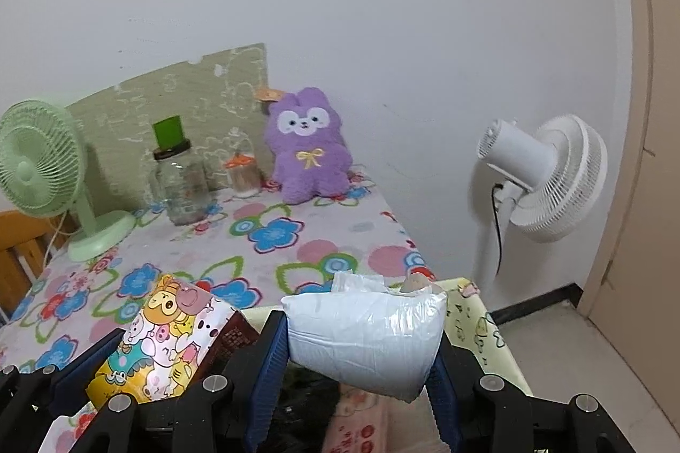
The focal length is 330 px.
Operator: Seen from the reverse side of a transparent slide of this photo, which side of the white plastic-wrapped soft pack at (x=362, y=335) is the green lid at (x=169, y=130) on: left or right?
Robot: Right.
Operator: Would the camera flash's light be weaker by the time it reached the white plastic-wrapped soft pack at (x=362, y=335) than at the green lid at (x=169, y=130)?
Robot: No.
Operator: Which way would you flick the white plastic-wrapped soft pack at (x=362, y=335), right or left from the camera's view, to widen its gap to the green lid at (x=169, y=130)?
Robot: Right.
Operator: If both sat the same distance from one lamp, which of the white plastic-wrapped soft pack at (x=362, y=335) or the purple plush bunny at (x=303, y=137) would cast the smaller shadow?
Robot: The white plastic-wrapped soft pack.
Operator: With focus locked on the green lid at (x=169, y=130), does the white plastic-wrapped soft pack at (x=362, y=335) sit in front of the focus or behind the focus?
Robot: In front of the focus.
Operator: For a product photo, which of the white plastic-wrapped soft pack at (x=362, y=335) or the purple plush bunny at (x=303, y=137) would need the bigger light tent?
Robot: The purple plush bunny.
